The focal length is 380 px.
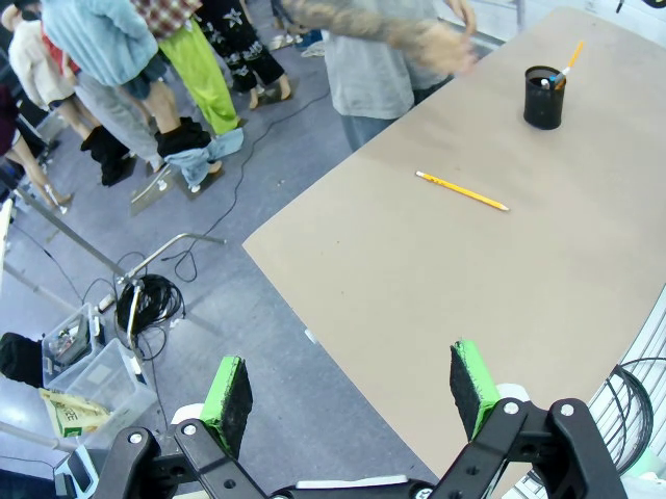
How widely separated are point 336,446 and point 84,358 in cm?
136.4

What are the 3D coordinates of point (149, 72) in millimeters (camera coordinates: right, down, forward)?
(-907, -908, 1575)

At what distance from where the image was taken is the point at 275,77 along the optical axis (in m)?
2.41

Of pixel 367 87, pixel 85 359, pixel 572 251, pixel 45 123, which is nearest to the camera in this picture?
pixel 572 251

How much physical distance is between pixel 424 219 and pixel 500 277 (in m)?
0.16

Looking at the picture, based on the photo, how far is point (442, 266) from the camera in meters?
0.55

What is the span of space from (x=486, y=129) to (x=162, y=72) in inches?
66.20

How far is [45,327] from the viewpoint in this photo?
219.0 centimetres

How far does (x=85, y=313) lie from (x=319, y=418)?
1499 mm

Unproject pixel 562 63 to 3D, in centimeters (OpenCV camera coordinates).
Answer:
(54.7, -45.2, 69.4)

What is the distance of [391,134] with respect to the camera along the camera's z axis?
719 millimetres

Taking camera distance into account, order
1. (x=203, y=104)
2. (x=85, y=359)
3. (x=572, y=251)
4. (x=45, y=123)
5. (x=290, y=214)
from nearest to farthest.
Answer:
(x=572, y=251) → (x=290, y=214) → (x=85, y=359) → (x=203, y=104) → (x=45, y=123)

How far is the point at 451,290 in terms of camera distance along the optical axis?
0.52 metres

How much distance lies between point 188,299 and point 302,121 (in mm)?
1322

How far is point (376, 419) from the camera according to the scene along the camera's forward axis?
128.4 cm

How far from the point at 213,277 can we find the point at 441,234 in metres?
1.51

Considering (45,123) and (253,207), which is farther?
(45,123)

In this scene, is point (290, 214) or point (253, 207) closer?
point (290, 214)

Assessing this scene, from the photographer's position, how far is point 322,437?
1303 mm

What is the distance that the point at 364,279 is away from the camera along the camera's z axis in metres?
0.57

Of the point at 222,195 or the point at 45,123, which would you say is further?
the point at 45,123

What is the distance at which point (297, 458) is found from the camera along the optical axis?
1281 mm

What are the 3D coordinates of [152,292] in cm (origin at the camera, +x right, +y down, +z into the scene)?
(-98.3, 20.9, 190.7)
